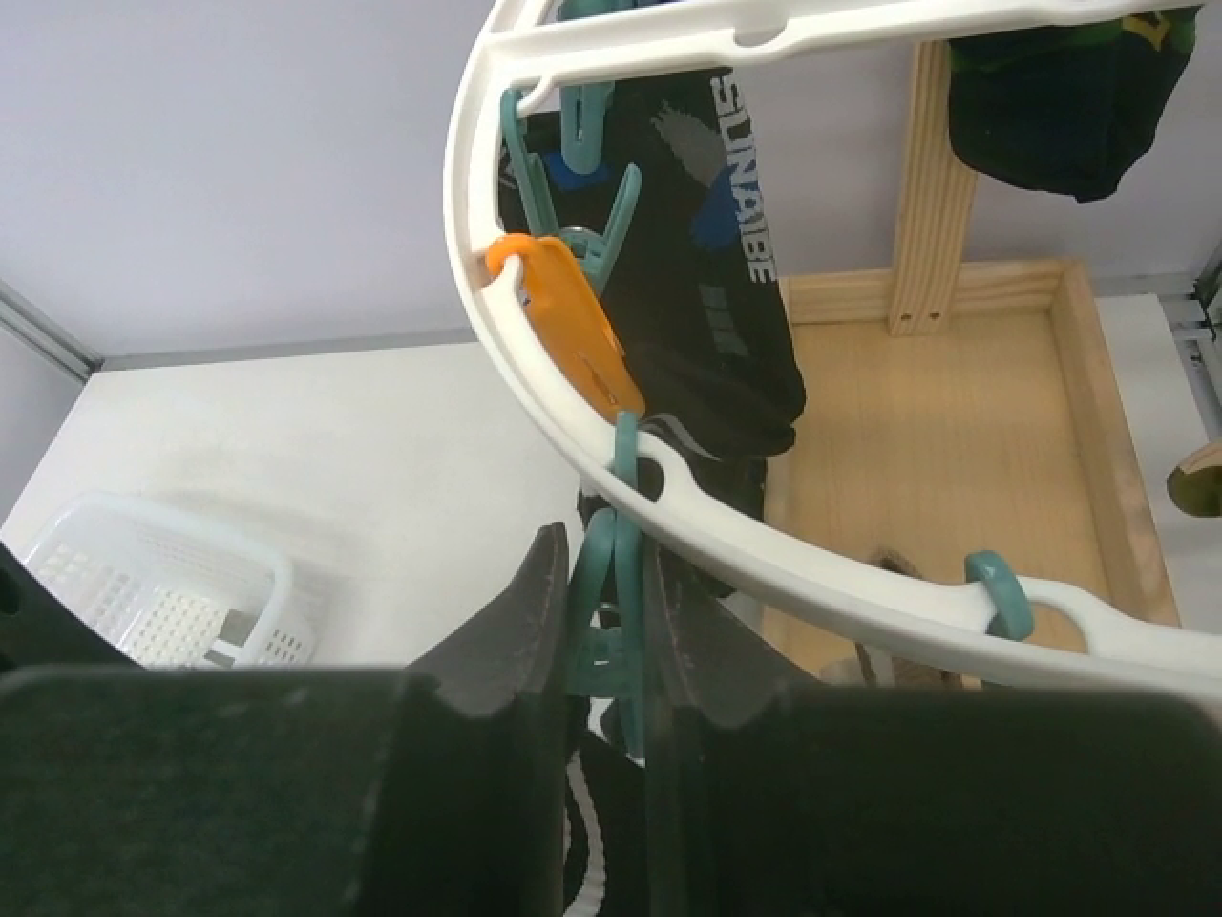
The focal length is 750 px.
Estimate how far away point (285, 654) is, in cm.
60.2
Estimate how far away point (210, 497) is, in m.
0.747
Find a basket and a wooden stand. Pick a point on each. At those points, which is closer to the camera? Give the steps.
Basket: pixel (176, 587), depth ≈ 67.5 cm
Wooden stand: pixel (961, 428), depth ≈ 58.7 cm
Compare the depths: 58.7 < 67.5
Closer to the camera: wooden stand
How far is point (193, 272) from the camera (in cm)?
75.5
